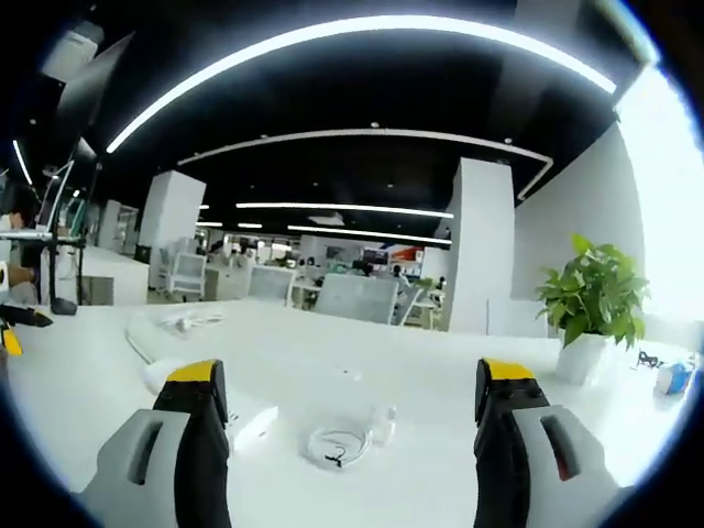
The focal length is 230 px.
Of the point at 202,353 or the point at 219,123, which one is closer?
the point at 202,353

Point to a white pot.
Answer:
(584,359)

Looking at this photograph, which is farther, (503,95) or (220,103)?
(220,103)

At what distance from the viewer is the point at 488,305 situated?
1.095 m

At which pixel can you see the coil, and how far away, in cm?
(339, 446), 20.5 cm

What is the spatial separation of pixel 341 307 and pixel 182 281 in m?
2.578

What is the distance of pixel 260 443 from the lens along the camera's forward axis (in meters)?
0.194

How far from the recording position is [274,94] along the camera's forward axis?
1.958 meters

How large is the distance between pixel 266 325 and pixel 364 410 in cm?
51.1

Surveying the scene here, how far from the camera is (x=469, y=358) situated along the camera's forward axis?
59.6cm

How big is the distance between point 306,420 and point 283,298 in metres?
1.914

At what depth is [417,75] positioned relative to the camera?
1511 millimetres

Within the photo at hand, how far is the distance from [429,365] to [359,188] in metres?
3.998

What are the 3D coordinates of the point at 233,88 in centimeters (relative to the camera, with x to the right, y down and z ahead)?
(-129.9, -193.9, 179.9)

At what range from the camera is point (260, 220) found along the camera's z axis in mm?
4917

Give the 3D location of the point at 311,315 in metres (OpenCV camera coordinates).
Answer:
(-0.176, 0.235, 1.023)

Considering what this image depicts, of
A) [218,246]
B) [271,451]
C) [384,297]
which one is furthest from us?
[218,246]

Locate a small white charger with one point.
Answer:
(383, 422)

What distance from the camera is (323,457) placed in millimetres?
190

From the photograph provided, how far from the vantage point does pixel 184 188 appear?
12.549 ft

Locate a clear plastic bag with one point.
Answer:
[176,322]
